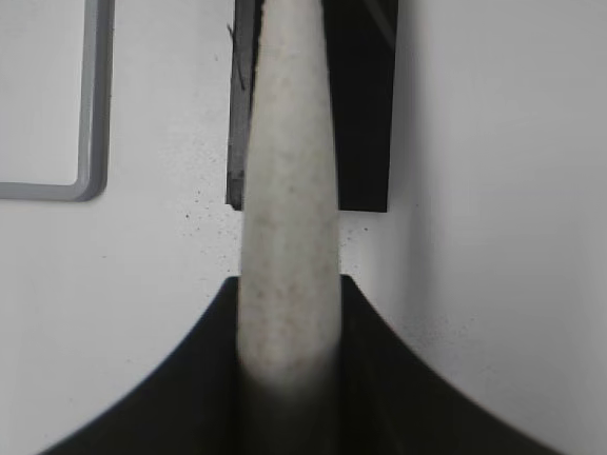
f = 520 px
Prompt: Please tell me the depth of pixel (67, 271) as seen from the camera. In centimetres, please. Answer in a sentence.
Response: The depth is 26.2cm.

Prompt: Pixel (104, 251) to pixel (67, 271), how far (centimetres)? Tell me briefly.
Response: Somewhere around 2.2cm.

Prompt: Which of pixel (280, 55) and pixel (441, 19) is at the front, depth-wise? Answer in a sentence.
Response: It looks like pixel (280, 55) is nearer.

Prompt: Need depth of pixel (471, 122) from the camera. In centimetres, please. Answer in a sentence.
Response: Its depth is about 23.9cm.

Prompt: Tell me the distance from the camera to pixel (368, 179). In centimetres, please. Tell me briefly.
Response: Roughly 24.2cm from the viewpoint.

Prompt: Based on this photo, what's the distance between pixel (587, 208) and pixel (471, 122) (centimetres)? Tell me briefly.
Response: Estimated: 6.4cm.

